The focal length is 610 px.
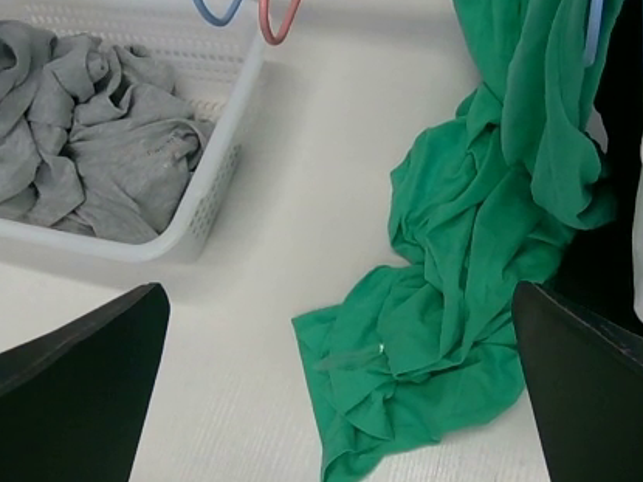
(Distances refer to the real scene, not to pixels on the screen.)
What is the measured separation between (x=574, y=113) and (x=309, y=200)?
0.33 meters

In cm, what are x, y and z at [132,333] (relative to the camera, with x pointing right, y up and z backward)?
(-4.0, -2.0, -12.9)

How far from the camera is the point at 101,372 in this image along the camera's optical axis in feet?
0.37

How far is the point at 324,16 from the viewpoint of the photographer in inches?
26.28

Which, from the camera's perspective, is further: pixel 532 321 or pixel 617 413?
pixel 532 321

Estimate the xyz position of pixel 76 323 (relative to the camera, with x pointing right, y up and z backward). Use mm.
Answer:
(-47, -16, -117)

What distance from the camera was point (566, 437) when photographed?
0.12 m

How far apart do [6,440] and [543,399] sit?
0.10m

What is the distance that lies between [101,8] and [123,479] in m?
0.58

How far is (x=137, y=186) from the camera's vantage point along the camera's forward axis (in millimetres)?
539

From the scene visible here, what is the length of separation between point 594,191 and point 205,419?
33.9 centimetres

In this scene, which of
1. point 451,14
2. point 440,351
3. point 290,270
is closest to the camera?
point 440,351

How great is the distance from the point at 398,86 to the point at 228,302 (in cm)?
27.2

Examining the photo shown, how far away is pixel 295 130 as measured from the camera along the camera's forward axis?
1.978 feet

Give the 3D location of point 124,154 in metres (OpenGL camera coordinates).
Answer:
(-0.174, 0.077, -0.539)

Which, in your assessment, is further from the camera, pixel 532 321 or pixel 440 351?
pixel 440 351

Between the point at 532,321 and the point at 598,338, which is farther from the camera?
the point at 532,321

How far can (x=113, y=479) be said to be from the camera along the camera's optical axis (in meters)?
0.12

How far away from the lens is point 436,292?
0.45 meters

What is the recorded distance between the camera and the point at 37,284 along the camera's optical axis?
0.58 metres

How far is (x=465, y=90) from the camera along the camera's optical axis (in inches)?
22.86

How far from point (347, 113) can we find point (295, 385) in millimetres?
270

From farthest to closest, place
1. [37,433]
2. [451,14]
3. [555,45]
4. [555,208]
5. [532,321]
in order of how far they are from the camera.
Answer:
[451,14] → [555,208] → [555,45] → [532,321] → [37,433]
